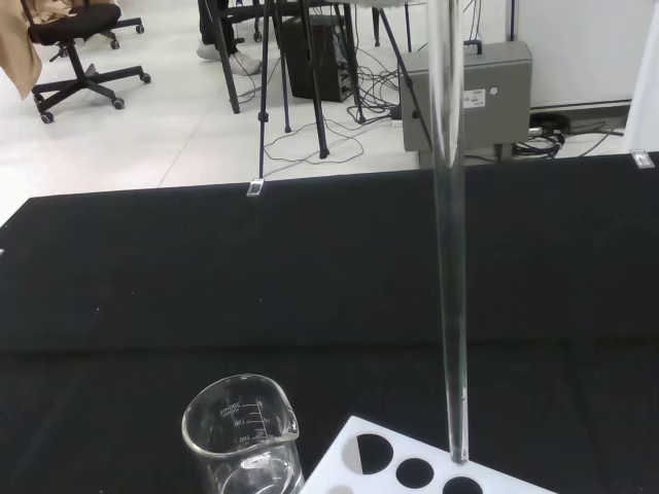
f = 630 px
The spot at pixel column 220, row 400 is 85 millimeters above the table.
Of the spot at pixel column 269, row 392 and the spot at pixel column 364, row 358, the spot at pixel column 364, row 358 is lower.
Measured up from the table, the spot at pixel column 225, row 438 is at 51 millimeters.
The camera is 398 millimeters above the table.
